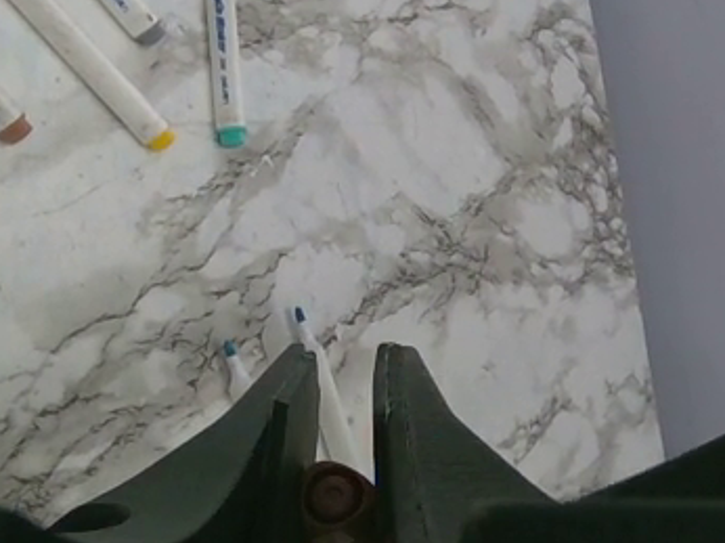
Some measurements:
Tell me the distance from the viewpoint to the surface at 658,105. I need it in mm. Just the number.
692

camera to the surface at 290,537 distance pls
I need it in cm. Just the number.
10.2

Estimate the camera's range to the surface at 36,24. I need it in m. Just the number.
0.296

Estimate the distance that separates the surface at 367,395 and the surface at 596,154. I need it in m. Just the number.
0.343

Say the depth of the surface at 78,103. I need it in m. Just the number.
0.310

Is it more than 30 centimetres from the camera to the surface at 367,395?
Yes

